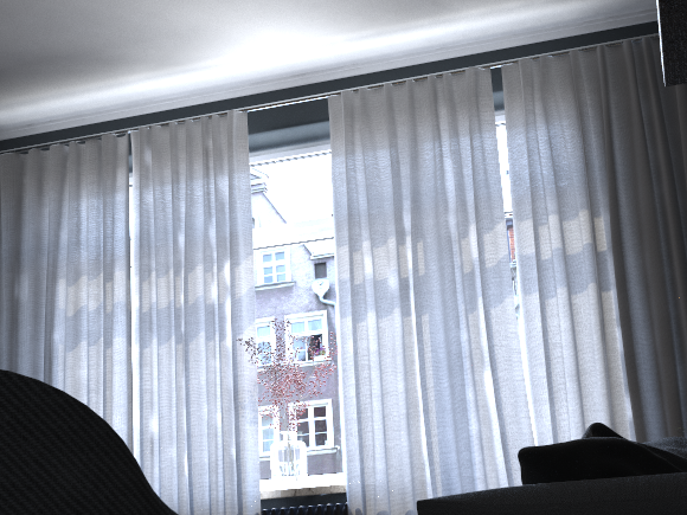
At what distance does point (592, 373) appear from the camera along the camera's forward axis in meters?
4.59

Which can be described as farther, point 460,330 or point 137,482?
point 460,330

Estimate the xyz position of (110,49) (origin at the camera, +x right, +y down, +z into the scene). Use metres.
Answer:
(-1.14, -1.02, 5.30)

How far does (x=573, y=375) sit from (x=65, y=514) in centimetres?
346

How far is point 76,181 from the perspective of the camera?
5.74 meters

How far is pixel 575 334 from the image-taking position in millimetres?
4646

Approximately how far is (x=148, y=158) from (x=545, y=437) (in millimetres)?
2544

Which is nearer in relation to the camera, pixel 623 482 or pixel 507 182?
pixel 623 482

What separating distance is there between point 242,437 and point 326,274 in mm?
1019

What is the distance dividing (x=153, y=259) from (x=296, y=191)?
2.81ft

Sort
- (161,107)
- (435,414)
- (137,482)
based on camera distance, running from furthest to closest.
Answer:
(161,107) > (435,414) > (137,482)

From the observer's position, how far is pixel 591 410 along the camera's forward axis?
454 centimetres

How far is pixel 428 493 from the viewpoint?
4713mm

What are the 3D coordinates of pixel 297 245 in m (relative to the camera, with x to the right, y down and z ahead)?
(-0.24, -0.06, 5.67)

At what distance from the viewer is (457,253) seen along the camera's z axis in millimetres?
4944

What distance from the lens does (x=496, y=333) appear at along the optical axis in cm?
474

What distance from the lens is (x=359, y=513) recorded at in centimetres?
480

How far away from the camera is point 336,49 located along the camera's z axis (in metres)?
5.38

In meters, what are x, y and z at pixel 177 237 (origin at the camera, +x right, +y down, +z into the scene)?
(-0.84, -0.10, 5.42)

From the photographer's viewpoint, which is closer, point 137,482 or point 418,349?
point 137,482

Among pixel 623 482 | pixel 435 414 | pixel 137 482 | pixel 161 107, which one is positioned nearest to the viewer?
pixel 623 482

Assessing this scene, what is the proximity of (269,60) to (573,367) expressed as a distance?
2222 mm

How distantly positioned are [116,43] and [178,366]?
1.60m
